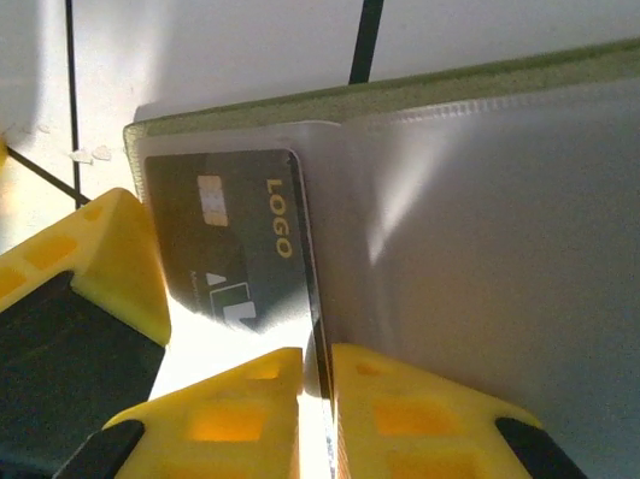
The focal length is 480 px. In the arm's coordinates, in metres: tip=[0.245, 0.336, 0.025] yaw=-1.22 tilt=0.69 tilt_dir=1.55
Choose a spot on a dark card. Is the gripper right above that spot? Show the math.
Dark card: pixel (228, 244)
Spot straight below the gripper: (334, 356)
Error right in the picture ≈ -0.028 m
Error up in the picture ≈ 0.019 m
Picture right, in the arm's axes = (cos(yaw), sin(yaw)) = (cos(-1.22), sin(-1.22)) = (0.344, -0.939)
Picture up, in the arm's axes = (-sin(yaw), cos(yaw)) = (0.939, 0.344)
Move = error right × picture right + error up × picture up = -0.028 × (0.344, -0.939) + 0.019 × (0.939, 0.344) = (0.008, 0.033) m
Goal = tip + move = (0.245, 0.336) + (0.008, 0.033) = (0.253, 0.369) m
Length of the move = √(0.008² + 0.033²) = 0.034 m
Lined up (within 0.02 m)? 0.034 ≥ 0.02, so no
